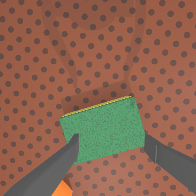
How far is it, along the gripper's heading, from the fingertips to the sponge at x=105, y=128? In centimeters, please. 4.4 centimeters forward.
